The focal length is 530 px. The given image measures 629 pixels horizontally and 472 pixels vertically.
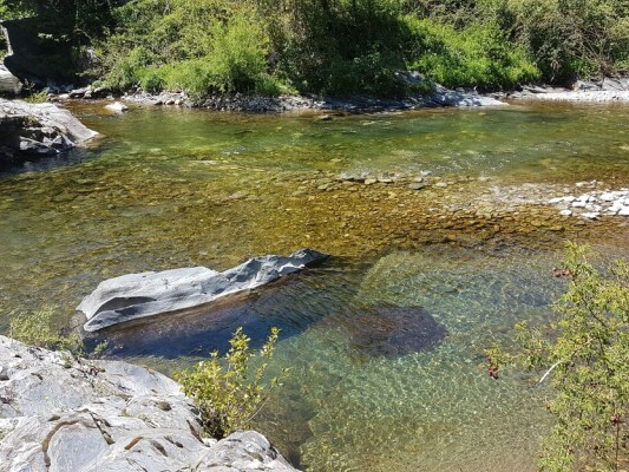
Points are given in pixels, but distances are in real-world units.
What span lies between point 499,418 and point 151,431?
11.0 feet

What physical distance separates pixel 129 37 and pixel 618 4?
29.2 meters

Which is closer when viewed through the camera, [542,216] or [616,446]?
[616,446]

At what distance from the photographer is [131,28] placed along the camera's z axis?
3237 centimetres

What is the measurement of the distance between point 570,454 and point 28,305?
7025 mm

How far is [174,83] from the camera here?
1063 inches

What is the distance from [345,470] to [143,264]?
5.44 meters

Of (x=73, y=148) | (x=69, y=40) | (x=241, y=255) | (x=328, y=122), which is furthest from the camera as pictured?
(x=69, y=40)

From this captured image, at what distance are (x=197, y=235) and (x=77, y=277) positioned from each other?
236 centimetres

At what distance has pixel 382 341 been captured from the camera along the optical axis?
6.66 metres

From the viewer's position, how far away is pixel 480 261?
8.70m

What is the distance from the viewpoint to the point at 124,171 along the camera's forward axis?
1464 cm

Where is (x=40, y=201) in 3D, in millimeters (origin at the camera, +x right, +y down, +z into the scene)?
(-6219, -792, 12310)

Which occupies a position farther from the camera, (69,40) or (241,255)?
(69,40)

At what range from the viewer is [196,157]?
16.2 meters

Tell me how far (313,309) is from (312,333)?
2.01ft

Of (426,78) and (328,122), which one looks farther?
(426,78)

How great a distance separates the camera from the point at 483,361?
241 inches

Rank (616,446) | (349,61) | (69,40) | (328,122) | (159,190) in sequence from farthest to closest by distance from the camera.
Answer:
1. (69,40)
2. (349,61)
3. (328,122)
4. (159,190)
5. (616,446)

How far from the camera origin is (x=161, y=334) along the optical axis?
7034mm

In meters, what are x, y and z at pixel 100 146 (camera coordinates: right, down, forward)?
(-6.95, -2.90, 17.58)

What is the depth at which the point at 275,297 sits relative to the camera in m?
7.83

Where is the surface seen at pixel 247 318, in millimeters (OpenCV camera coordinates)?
(-923, 1129, 7362)
